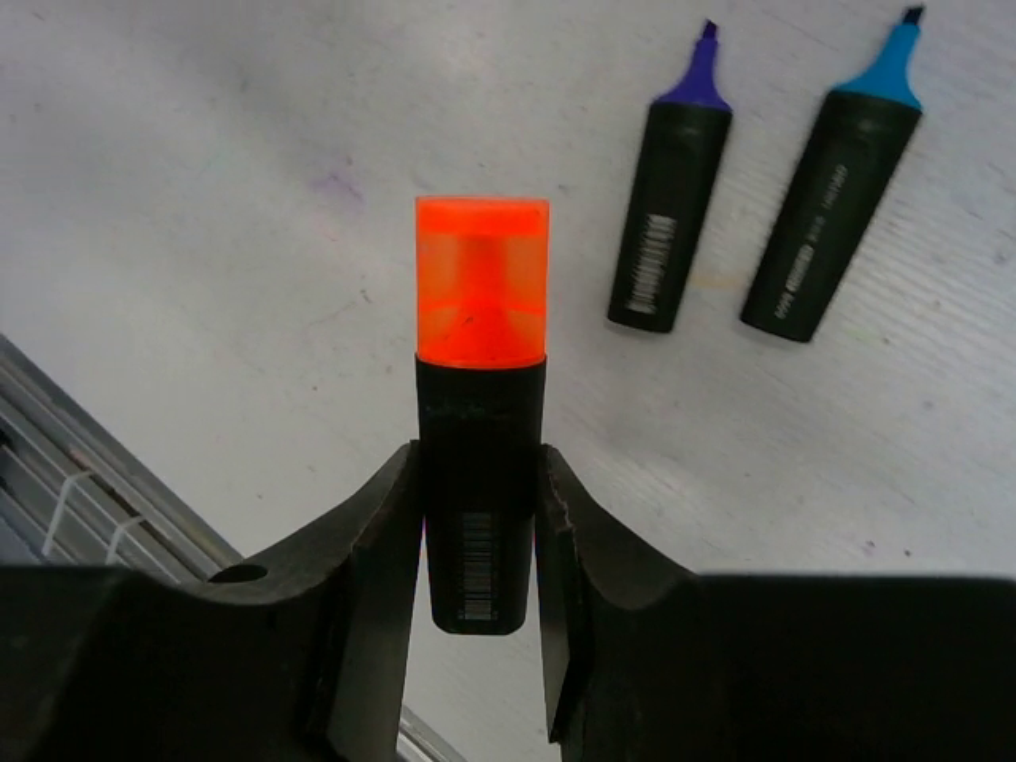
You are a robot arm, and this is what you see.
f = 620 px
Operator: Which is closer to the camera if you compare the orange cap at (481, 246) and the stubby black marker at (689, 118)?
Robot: orange cap
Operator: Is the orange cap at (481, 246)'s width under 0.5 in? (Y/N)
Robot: N.
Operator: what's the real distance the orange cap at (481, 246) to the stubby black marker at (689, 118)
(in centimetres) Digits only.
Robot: 11.7
